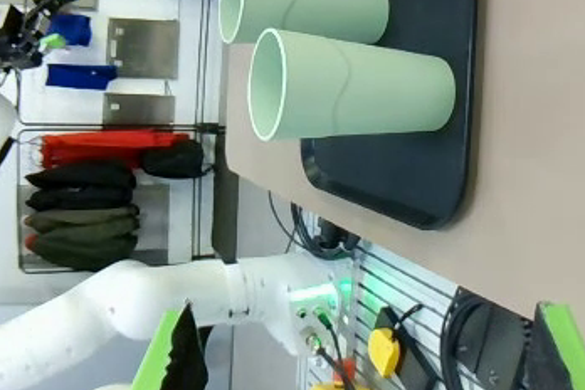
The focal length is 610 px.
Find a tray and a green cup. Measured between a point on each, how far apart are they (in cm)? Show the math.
Tray: at (409, 177), depth ≈ 57.4 cm
Green cup: at (316, 86), depth ≈ 44.2 cm
Difference across the image ≈ 10.7 cm
Depth difference = 57.4 − 44.2 = 13.2 cm
Straight-line distance = √(difference across the image² + depth difference²) = √(10.7² + 13.2²) = 17.0 cm
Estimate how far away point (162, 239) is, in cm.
430.0
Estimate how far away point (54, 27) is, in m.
3.730
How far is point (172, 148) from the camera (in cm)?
405.6
